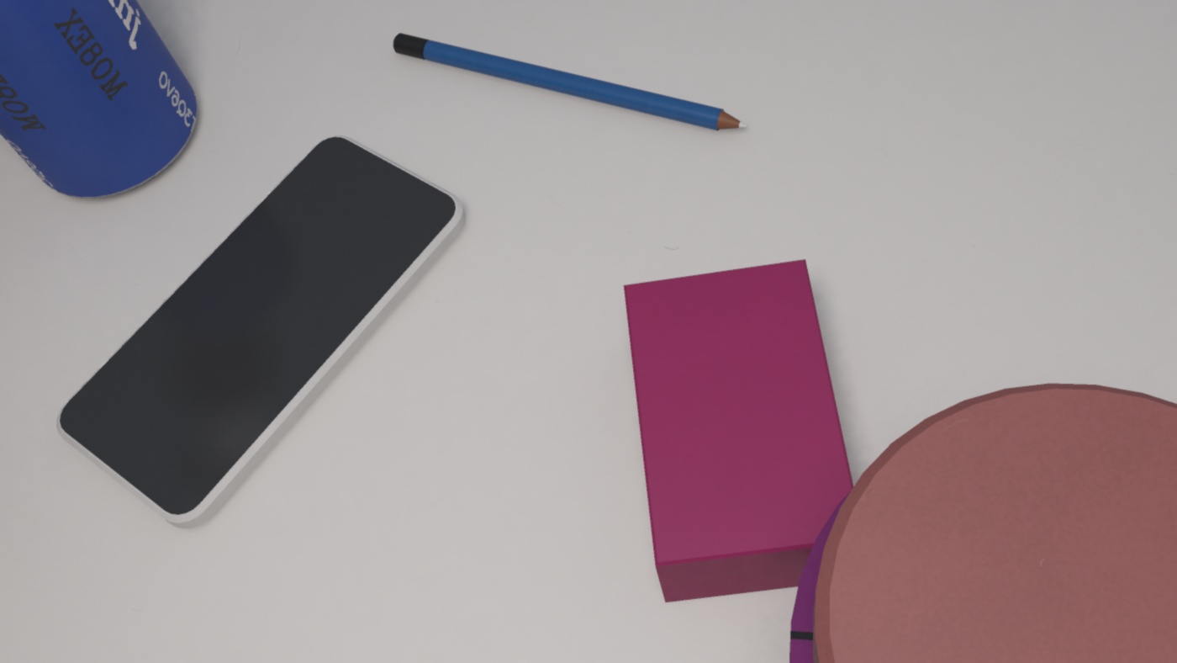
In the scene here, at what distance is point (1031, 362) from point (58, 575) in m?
0.30

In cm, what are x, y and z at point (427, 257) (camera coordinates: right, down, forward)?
(-5.4, -2.5, 39.0)

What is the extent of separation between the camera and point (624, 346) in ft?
1.21

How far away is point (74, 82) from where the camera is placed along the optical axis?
0.38m

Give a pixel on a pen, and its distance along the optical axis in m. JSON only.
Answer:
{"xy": [567, 82], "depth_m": 0.420}

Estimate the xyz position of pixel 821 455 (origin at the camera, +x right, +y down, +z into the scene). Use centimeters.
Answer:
(6.2, 3.3, 30.7)

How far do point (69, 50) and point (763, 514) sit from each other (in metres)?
0.27

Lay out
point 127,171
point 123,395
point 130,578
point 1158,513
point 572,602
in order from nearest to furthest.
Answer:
point 1158,513, point 572,602, point 130,578, point 123,395, point 127,171

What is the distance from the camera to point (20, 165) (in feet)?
1.47

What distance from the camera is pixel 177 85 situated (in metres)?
0.43

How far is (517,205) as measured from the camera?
1.325 ft

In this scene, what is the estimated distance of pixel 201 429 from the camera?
36.7cm

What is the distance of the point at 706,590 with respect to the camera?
1.046ft

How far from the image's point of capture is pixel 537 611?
13.01 inches

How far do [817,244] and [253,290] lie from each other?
189 millimetres

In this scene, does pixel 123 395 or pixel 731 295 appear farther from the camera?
pixel 123 395

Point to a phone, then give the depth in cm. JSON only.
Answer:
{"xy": [260, 329], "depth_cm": 38.3}

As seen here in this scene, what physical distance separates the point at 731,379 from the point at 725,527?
0.04 m

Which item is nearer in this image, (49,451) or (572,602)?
(572,602)
